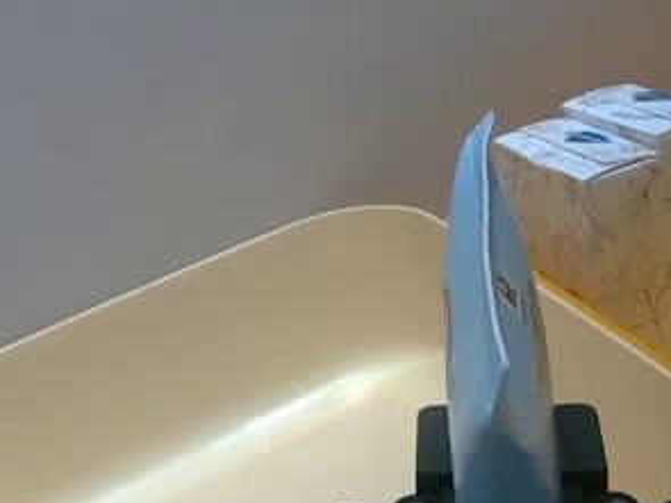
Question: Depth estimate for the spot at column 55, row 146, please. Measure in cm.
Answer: 35.0cm from the camera.

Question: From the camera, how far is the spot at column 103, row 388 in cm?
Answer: Estimated at 37.4cm.

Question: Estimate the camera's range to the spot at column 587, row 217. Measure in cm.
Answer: Approximately 29.0cm.

